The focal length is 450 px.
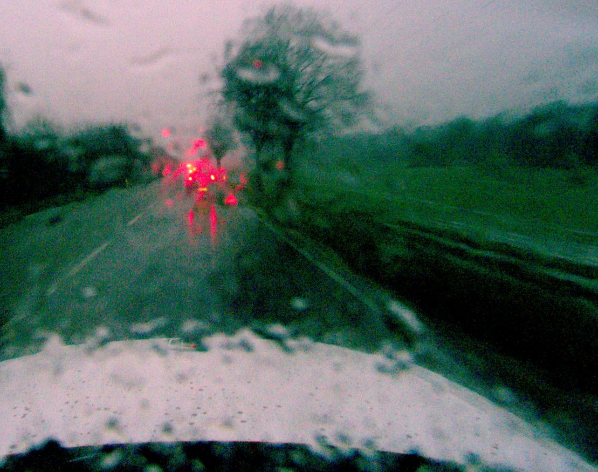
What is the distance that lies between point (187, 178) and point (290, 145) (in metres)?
8.00

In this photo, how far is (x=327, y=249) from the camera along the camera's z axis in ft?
30.0

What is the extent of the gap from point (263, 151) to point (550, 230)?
21.1 metres

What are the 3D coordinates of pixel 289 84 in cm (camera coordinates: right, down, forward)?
(-60, -916, 2749)

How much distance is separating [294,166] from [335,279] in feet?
70.3

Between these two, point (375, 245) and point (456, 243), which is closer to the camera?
point (375, 245)

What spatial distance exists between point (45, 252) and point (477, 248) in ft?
51.8

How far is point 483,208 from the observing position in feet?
115

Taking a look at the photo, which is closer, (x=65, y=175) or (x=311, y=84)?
(x=311, y=84)

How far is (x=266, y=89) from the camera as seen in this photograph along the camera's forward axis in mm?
24468

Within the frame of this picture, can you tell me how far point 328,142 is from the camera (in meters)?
23.6

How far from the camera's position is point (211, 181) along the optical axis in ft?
72.3

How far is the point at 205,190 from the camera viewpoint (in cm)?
2201

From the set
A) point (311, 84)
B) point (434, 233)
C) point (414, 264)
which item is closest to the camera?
point (414, 264)

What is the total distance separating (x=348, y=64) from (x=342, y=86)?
1159mm

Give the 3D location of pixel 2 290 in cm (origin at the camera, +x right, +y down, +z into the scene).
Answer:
(-381, 75, 530)

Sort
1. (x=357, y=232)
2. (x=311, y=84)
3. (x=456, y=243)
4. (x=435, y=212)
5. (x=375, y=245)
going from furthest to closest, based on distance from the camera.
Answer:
1. (x=435, y=212)
2. (x=311, y=84)
3. (x=456, y=243)
4. (x=357, y=232)
5. (x=375, y=245)

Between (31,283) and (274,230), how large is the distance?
21.3 feet

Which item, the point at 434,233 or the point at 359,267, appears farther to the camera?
the point at 434,233

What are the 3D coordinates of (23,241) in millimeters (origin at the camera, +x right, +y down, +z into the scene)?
(-5878, 196, 8782)

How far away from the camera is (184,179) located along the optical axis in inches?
856

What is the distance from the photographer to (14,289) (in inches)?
211

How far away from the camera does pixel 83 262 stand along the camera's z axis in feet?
22.9
